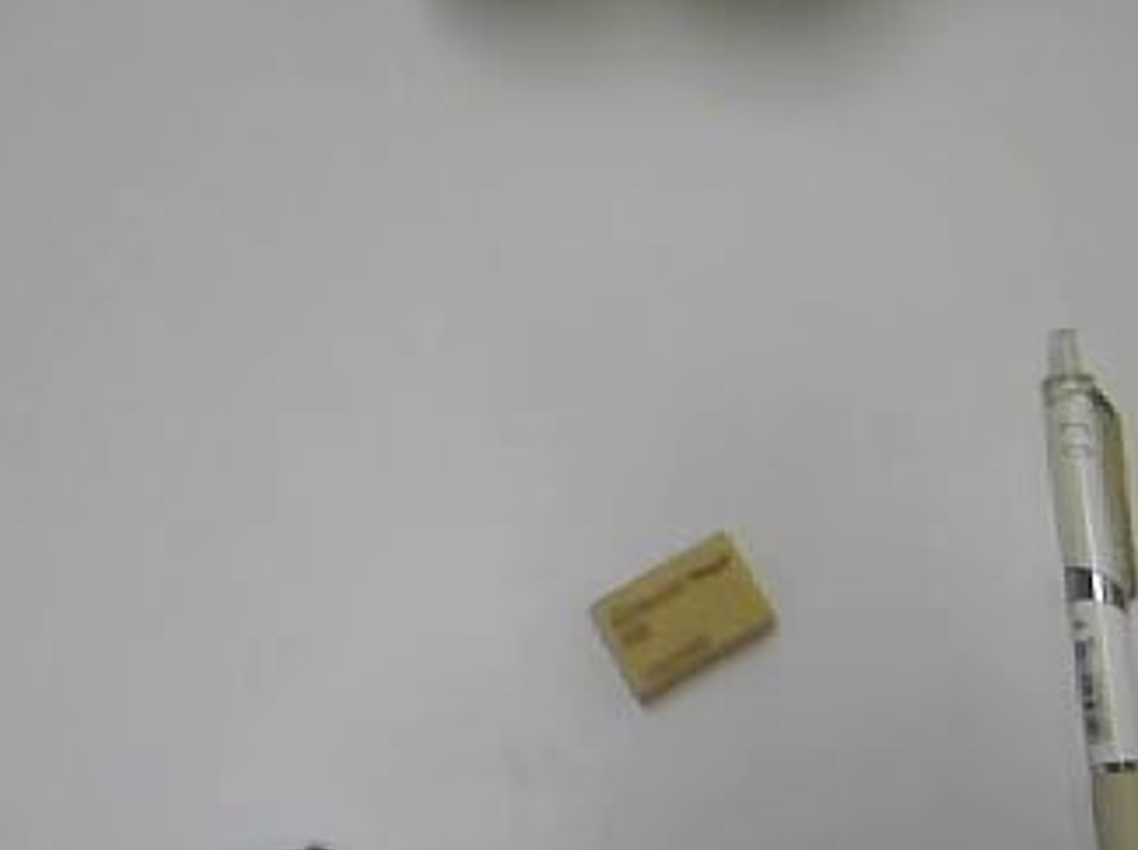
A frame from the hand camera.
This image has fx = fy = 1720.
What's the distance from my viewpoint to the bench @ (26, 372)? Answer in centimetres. 35.9
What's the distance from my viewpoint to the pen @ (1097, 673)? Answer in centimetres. 33.9
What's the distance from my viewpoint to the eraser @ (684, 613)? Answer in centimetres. 33.7
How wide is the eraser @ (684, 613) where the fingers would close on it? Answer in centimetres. 2.2
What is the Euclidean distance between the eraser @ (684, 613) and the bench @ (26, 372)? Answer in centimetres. 14.7
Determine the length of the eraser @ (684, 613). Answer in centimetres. 3.2
